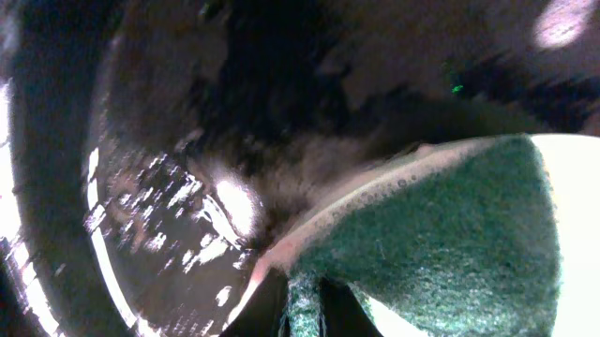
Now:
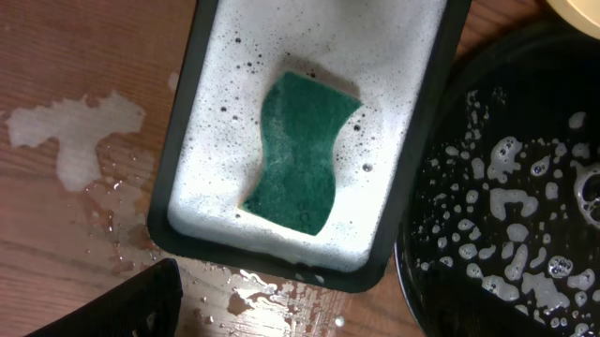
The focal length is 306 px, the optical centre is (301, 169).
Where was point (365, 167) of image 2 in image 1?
out of view
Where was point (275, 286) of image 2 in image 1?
out of view
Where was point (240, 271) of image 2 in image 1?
out of view
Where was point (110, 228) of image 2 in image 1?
out of view
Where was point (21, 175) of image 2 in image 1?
out of view
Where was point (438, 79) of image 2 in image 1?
out of view
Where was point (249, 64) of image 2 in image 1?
out of view
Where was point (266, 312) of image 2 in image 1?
out of view
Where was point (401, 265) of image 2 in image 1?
out of view
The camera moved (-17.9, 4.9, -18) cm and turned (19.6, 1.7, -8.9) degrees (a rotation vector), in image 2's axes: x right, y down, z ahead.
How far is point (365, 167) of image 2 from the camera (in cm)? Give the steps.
In image 1: out of view, so can't triangulate
Estimated depth ≈ 26.2 cm
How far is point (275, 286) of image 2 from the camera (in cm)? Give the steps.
In image 1: out of view, so can't triangulate
Estimated depth ≈ 28.0 cm
